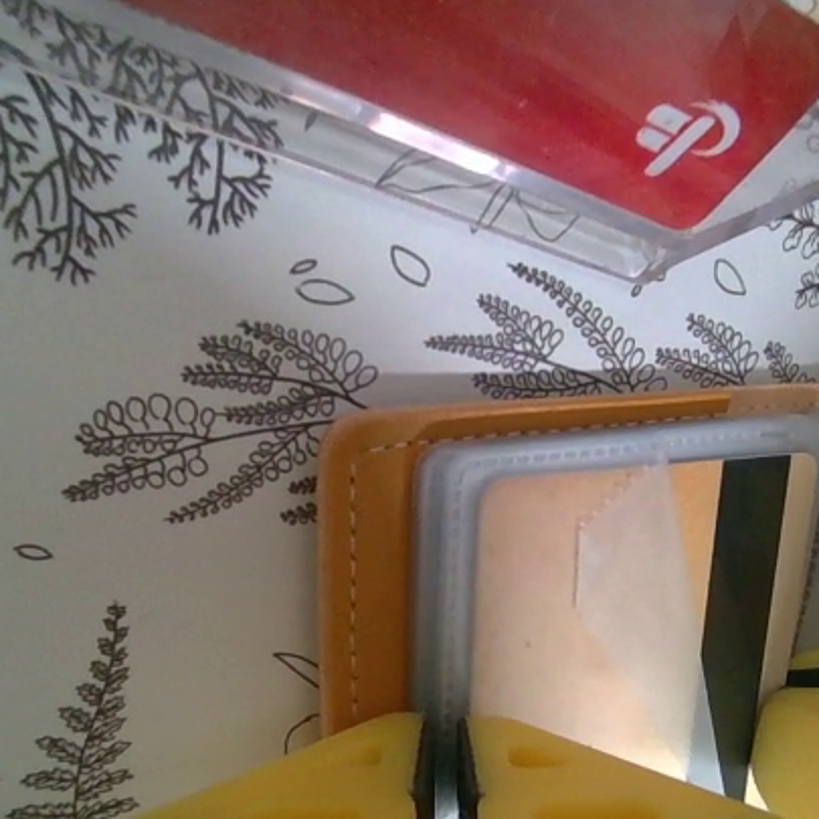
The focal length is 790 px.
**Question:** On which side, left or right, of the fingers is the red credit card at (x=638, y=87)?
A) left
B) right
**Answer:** B) right

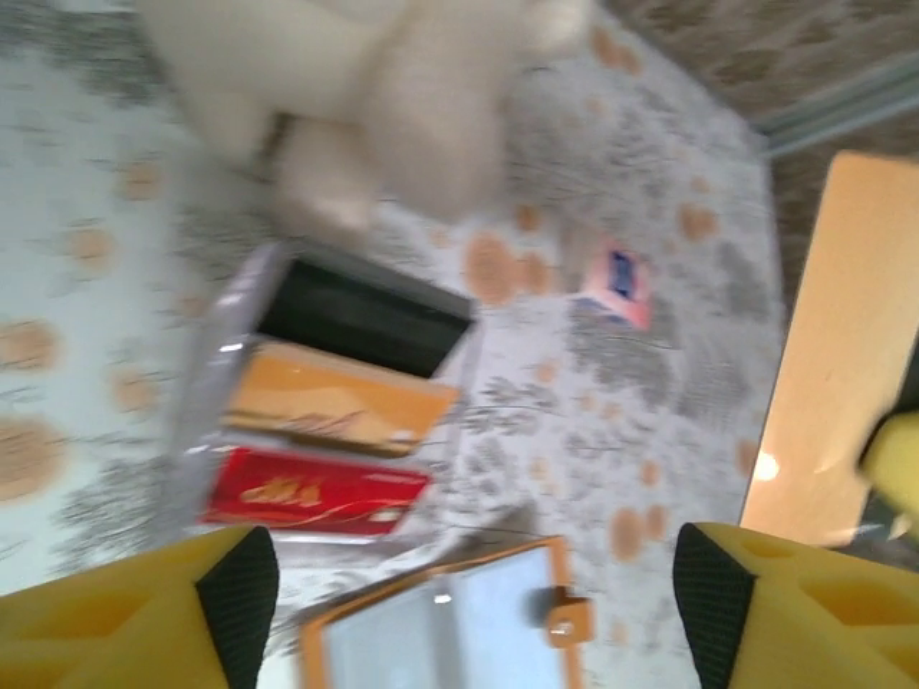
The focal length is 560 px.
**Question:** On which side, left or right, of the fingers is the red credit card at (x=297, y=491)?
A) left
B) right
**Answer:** A) left

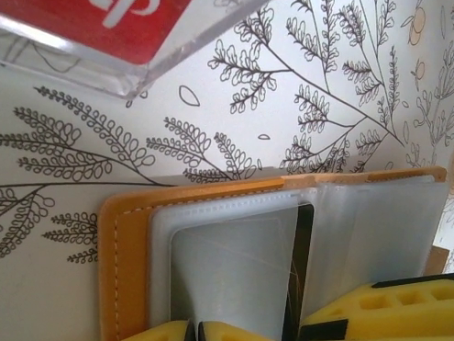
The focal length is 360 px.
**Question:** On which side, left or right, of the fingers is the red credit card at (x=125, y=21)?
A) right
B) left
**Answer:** B) left

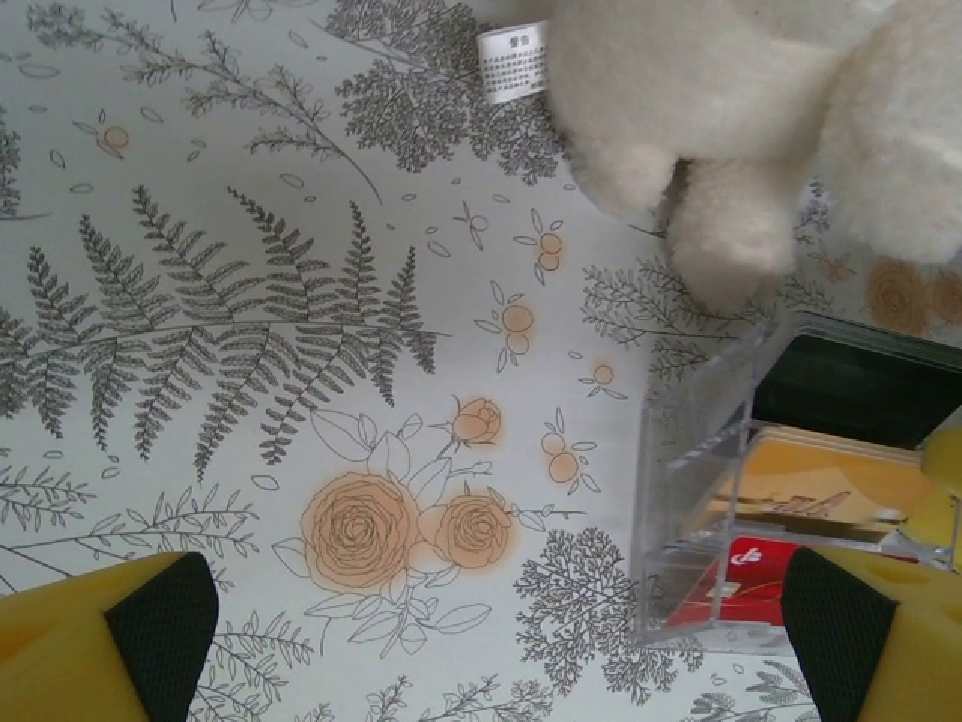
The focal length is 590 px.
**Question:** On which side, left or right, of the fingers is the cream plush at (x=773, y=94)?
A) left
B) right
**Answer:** B) right

